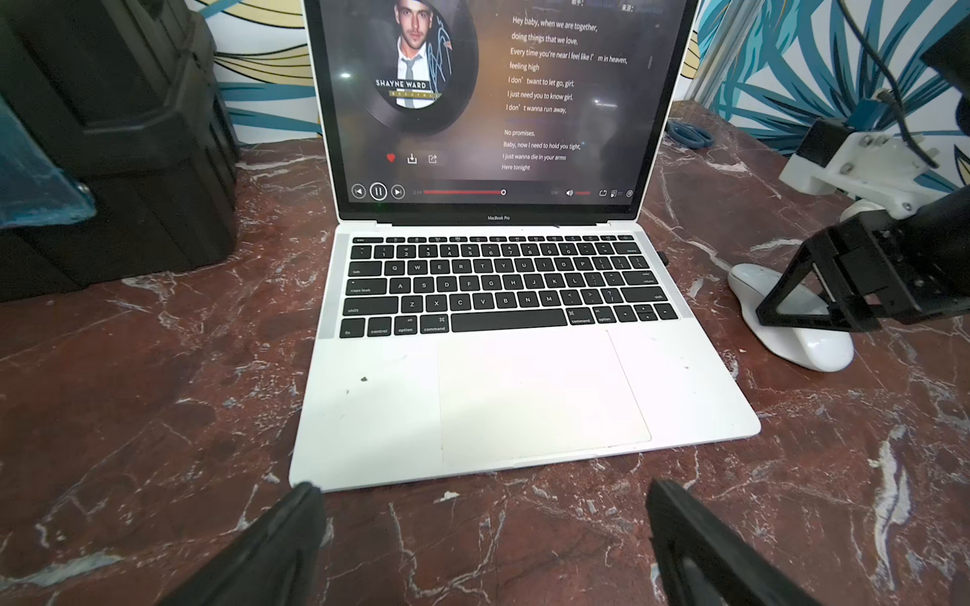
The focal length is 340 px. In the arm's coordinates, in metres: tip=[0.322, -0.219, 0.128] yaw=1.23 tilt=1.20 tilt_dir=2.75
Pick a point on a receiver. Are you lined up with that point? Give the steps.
Receiver: pixel (663, 258)
Spot straight below the gripper: (454, 555)
Gap right in the image ≈ 0.197 m
Gap up in the image ≈ 0.232 m
Image right, in the arm's axes = (cos(yaw), sin(yaw)) = (cos(1.23), sin(1.23)) = (0.334, 0.942)
Image up, in the arm's axes = (-sin(yaw), cos(yaw)) = (-0.942, 0.334)
Move = gap right × image right + gap up × image up = 0.197 × (0.334, 0.942) + 0.232 × (-0.942, 0.334) = (-0.153, 0.263) m
New position = tip + move = (0.322, -0.219) + (-0.153, 0.263) = (0.169, 0.044) m
Distance to move = √((-0.153)² + 0.263²) = 0.304 m
Lined up (within 0.02 m)? 0.304 ≥ 0.02, so no
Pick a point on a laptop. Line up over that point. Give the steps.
Laptop: pixel (524, 387)
Spot straight below the gripper: (454, 555)
Gap right in the image ≈ 0.044 m
Gap up in the image ≈ 0.090 m
Image right, in the arm's axes = (cos(yaw), sin(yaw)) = (cos(1.23), sin(1.23)) = (0.334, 0.942)
Image up, in the arm's axes = (-sin(yaw), cos(yaw)) = (-0.942, 0.334)
Move = gap right × image right + gap up × image up = 0.044 × (0.334, 0.942) + 0.090 × (-0.942, 0.334) = (-0.070, 0.072) m
New position = tip + move = (0.322, -0.219) + (-0.070, 0.072) = (0.252, -0.147) m
Distance to move = √((-0.070)² + 0.072²) = 0.100 m
Lined up before moving (within 0.02 m)? 0.100 ≥ 0.02, so no
